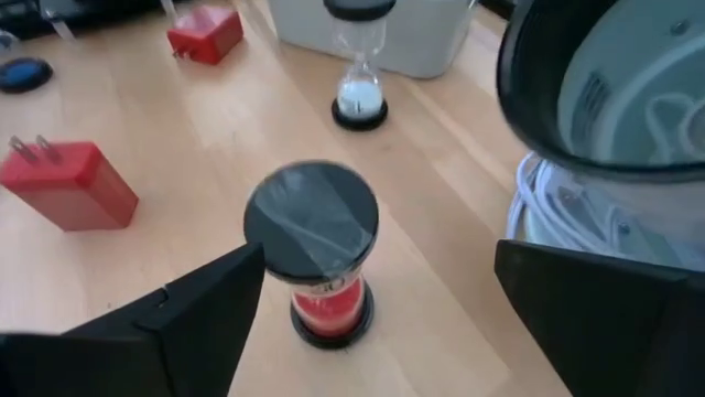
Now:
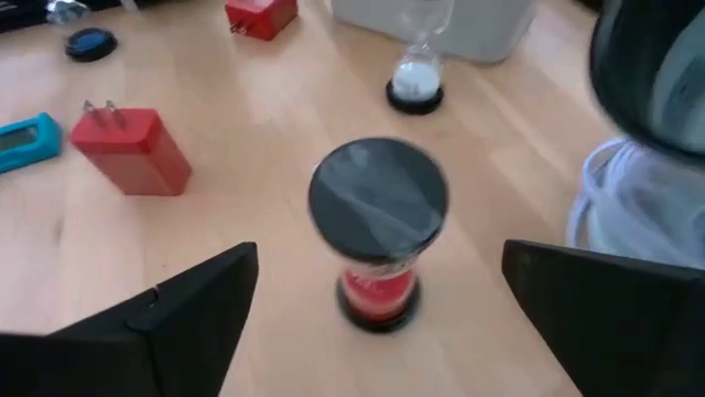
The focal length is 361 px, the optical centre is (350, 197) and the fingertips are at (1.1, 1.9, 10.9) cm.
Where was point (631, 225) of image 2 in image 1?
[560, 225]
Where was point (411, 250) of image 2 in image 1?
[344, 268]
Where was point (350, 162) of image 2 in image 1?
[285, 187]
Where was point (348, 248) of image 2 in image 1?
[286, 271]
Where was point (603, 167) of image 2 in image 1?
[534, 171]
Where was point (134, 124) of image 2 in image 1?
[70, 158]
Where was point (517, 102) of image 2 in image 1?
[455, 113]
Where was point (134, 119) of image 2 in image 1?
[69, 153]
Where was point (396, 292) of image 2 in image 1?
[346, 306]
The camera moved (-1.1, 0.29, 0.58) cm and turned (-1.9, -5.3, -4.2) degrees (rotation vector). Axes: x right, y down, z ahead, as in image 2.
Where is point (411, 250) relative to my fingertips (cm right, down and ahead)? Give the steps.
In image 1: (344, 268)
Lens distortion: small
Without the rotation = (344, 268) rotated by (1.9, 5.3, 4.2) degrees = (373, 256)
Disparity in x = 373 - 411 = -38 px
Pixels from centre = 373 - 350 = 23 px
Depth = (focal length · move right - pixels from centre · move ahead) / disparity = (361 · (-1.1) - 23 · 0.58) / (-38) = (-397.1 - 13.34) / (-38) = -410.44 / (-38) = 10.8 cm
Right of the camera = (x - centre x) · depth / focal length = (411 - 350) · 10.8 / 361 = 1.8 cm
Down from the camera = (y - centre y) · depth / focal length = (250 - 197) · 10.8 / 361 = 1.6 cm
Offset = (right, down, depth) - fingertips = (1.8, 1.6, 10.8) - (1.1, 1.9, 10.9) = (0.7, -0.3, -0.1) cm
Is that point where the fingertips would close? yes
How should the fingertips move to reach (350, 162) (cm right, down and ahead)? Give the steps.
In image 1: (285, 187)
Lens distortion: small
Without the rotation = (285, 187) rotated by (1.9, 5.3, 4.2) degrees = (320, 172)
Disparity in x = 320 - 350 = -30 px
Pixels from centre = 320 - 350 = -30 px
Depth = (focal length · move right - pixels from centre · move ahead) / disparity = (361 · (-1.1) - (-30) · 0.58) / (-30) = (-397.1 - (-17.4)) / (-30) = -379.7 / (-30) = 12.7 cm
Right of the camera = (x - centre x) · depth / focal length = (350 - 350) · 12.7 / 361 = 0.0 cm
Down from the camera = (y - centre y) · depth / focal length = (162 - 197) · 12.7 / 361 = -1.2 cm
Offset = (right, down, depth) - fingertips = (0.0, -1.2, 12.7) - (1.1, 1.9, 10.9) = (-1.1, -3.1, 1.8) cm
Is that point where the fingertips would close? no
